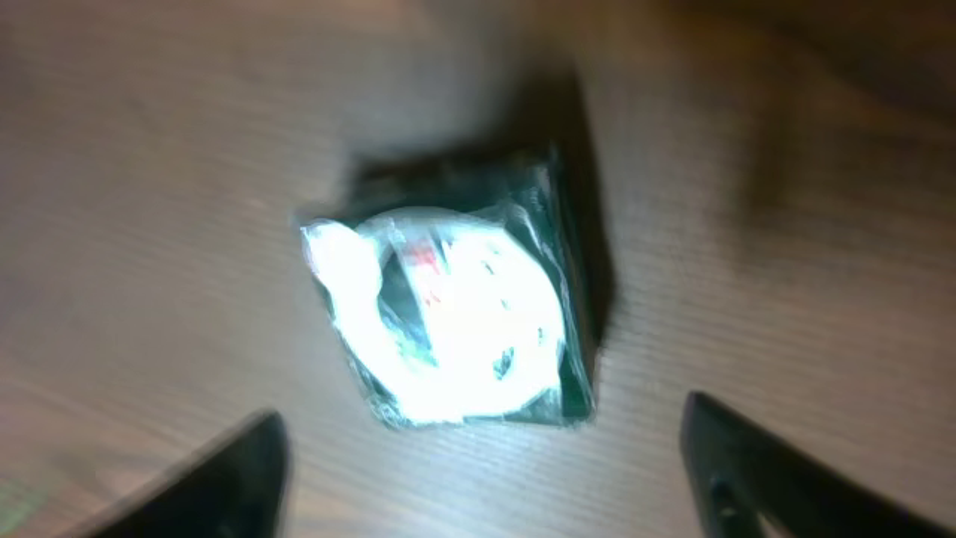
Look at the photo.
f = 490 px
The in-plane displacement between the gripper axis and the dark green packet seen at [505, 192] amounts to 0.6 centimetres to the right and 4.6 centimetres up.
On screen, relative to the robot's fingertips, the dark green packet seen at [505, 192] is higher.
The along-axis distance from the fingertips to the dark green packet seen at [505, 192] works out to 1.7 centimetres.
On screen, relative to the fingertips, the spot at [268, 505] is lower.
